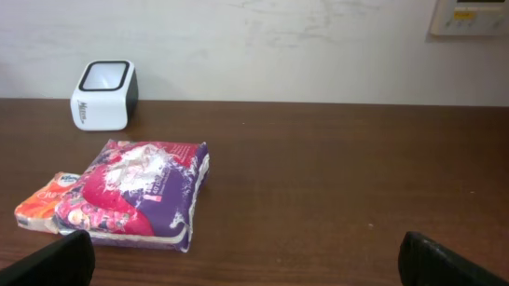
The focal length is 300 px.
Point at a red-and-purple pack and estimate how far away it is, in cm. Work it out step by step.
Location: (130, 199)
Opposite edges: (74, 186), (195, 197)
Apparent size = √((195 - 74)² + (197 - 186)²) = 121 px
Real size ≈ 11.9 cm
Depth = focal length · real size / apparent size = 300 · 11.9 / 121 = 29.5 cm
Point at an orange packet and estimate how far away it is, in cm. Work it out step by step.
Location: (34, 211)
Opposite edges: (33, 229), (52, 179)
Apparent size = √((52 - 33)² + (229 - 179)²) = 53 px
Real size ≈ 5.8 cm
Depth = focal length · real size / apparent size = 300 · 5.8 / 53 = 32.8 cm
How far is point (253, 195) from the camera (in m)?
0.374
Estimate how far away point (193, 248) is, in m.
0.302
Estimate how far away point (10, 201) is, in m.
0.360
